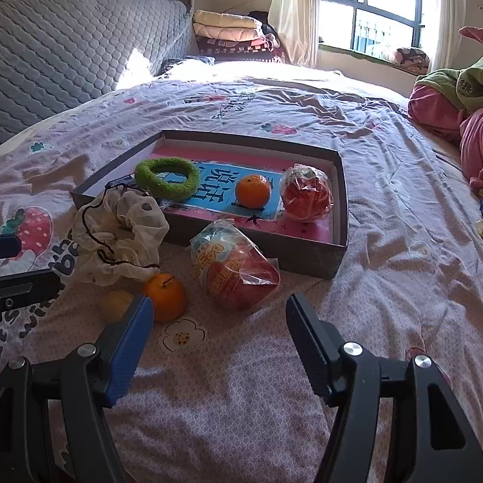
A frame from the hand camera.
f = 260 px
Grasp planning: width of the orange at x=253, y=189? Measure in mm.
Answer: 38
How far is the grey quilted headboard at x=43, y=73 from me, looking through this camera? Measure in mm.
Answer: 587
camera to the orange at x=253, y=189 distance pls
Measure in mm.
Answer: 266
